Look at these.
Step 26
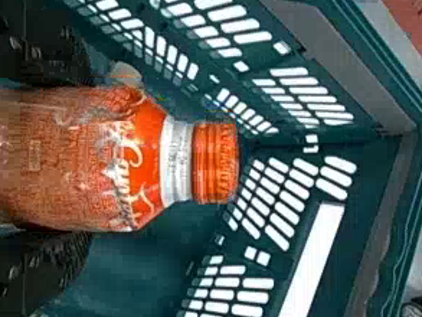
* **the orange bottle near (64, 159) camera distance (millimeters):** 133
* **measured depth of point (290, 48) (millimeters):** 232
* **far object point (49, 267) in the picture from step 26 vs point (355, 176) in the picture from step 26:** point (355, 176) in the picture from step 26
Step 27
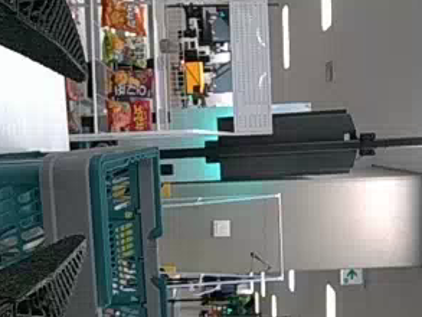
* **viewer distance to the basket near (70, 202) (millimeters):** 309
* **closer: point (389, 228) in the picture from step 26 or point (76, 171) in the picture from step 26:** point (76, 171) in the picture from step 26
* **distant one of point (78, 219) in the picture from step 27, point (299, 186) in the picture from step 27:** point (299, 186) in the picture from step 27
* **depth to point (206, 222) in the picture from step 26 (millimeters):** 414
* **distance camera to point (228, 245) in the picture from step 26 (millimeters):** 372
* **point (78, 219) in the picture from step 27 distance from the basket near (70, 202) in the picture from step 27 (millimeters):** 19
